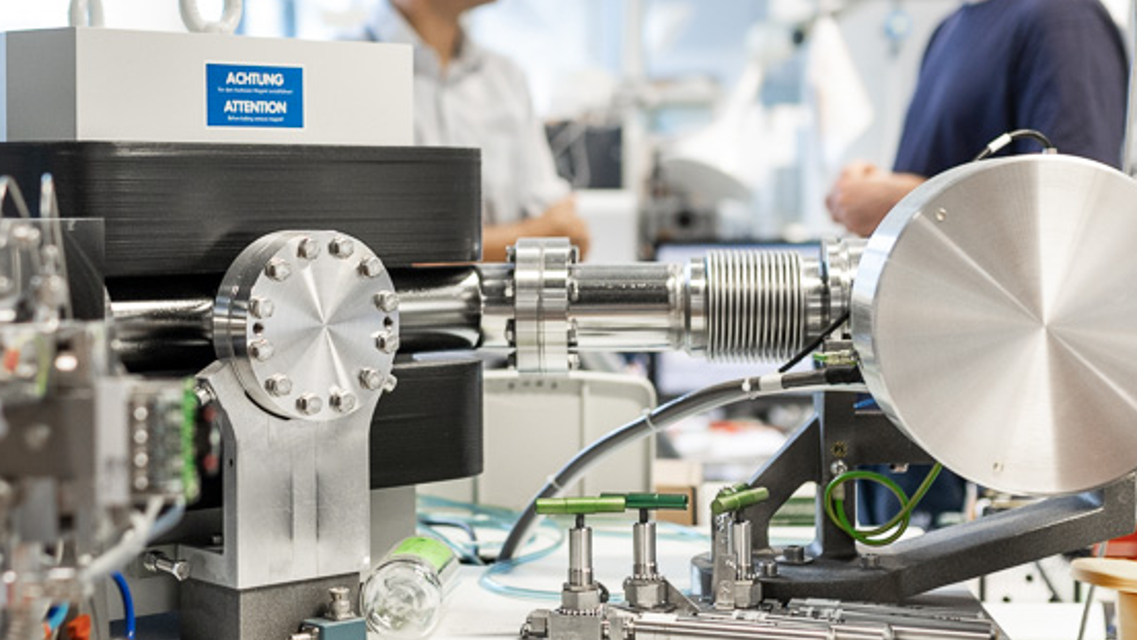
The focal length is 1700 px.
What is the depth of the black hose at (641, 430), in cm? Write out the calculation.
Edges: (501, 545), (860, 373)
Actual size ≈ 27.7 cm
Size in the image = √((860 − 501)² + (545 − 373)²) = 398 px
Depth = focal length × actual size ÷ size in the image = 1700 × 27.7 ÷ 398 = 118.3 cm
